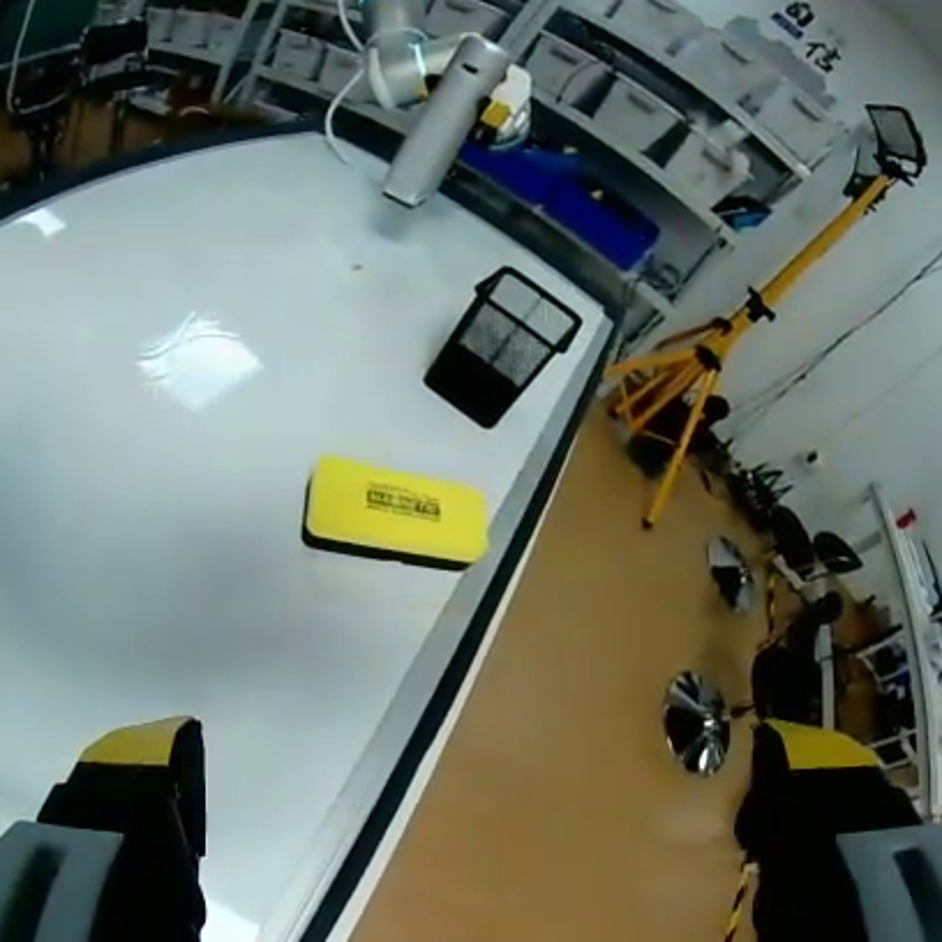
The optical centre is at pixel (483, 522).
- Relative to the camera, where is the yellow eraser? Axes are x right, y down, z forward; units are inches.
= (-2.5, -0.2, 10.6)
